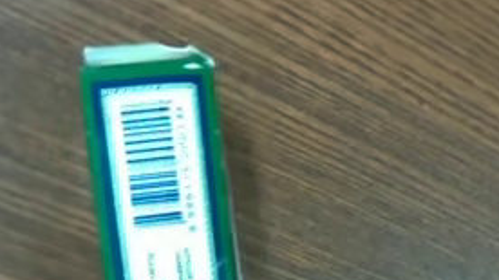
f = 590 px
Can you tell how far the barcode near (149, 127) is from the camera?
roughly 10.9 cm
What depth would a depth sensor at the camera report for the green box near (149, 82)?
roughly 10.9 cm
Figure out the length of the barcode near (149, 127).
roughly 2.3 cm
